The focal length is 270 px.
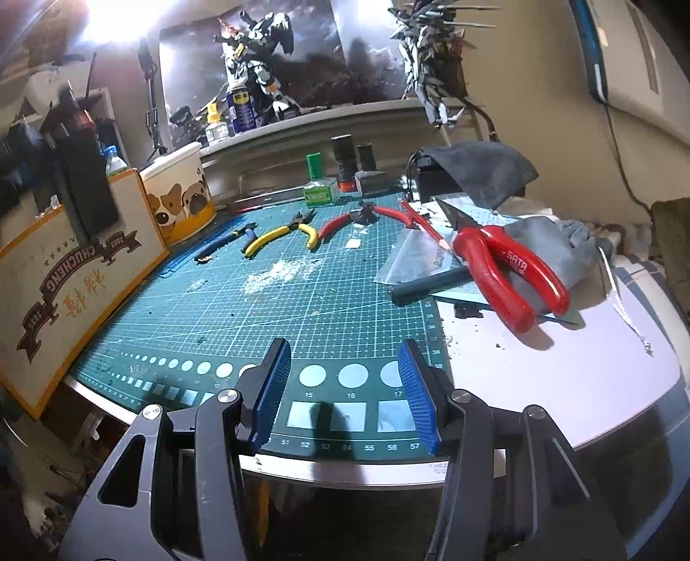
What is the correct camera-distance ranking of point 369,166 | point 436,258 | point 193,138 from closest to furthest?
1. point 436,258
2. point 369,166
3. point 193,138

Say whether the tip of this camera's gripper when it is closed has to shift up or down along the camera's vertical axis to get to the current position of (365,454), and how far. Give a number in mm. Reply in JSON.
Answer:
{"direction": "down", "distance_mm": 39}

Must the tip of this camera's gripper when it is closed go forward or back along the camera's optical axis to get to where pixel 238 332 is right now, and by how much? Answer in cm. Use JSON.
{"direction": "forward", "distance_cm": 5.1}

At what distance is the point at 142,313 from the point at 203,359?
0.142 meters

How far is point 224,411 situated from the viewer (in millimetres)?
67

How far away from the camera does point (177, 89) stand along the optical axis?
40.8 centimetres

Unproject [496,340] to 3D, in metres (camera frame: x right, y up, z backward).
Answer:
(0.088, -0.036, -0.133)

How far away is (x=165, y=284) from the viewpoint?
27.5 cm

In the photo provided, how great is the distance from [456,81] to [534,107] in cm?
22.8

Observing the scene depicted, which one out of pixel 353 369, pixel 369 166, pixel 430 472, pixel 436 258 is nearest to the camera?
pixel 430 472

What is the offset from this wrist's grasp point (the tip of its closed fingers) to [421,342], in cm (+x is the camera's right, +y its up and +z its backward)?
(4.3, 0.0, -1.4)

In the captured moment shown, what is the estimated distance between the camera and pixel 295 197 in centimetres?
44.5

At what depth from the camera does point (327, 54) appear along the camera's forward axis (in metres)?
0.420

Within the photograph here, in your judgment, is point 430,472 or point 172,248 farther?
point 172,248

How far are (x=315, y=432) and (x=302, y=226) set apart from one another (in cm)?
24.2

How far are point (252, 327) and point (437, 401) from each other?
0.144 m

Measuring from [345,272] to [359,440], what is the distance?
140 mm

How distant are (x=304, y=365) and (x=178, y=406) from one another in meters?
0.087

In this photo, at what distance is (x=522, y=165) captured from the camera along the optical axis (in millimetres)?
243

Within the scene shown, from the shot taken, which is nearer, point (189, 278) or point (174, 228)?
point (189, 278)

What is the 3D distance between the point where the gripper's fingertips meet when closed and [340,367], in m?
0.016

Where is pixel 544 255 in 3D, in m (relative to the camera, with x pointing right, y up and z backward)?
(0.151, 0.017, -0.158)

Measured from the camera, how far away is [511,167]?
9.75 inches

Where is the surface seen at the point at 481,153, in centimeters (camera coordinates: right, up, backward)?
(16.6, 14.9, -26.3)

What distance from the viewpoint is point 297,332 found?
0.555 ft

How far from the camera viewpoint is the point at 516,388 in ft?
0.344

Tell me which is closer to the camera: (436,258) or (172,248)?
(436,258)
